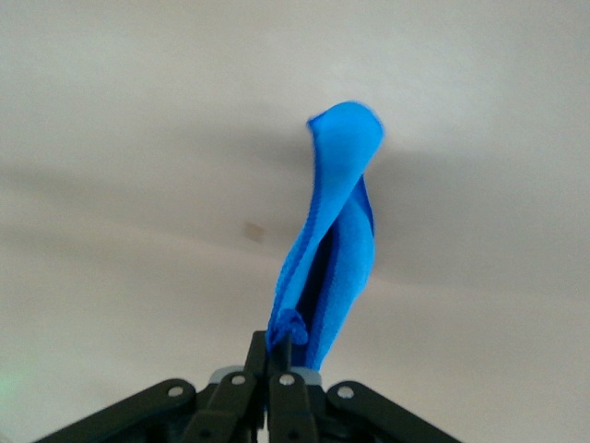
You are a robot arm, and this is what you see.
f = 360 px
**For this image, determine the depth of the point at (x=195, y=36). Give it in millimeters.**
roughly 447 mm

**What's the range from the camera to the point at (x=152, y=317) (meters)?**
roughly 0.581 m

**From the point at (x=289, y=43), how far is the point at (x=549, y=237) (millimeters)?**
roughly 402 mm

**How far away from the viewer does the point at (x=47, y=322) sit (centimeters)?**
roughly 62.4 cm

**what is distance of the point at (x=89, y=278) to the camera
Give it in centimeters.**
roughly 58.1 cm

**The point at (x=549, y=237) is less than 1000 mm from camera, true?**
yep

